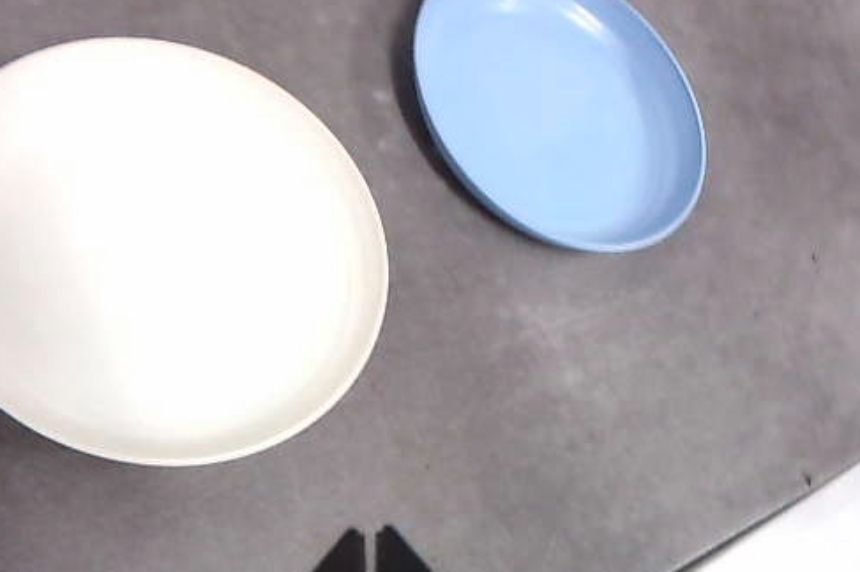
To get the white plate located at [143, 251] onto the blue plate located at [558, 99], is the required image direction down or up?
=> up
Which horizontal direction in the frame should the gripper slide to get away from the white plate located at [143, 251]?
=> right
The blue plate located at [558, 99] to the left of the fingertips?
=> no
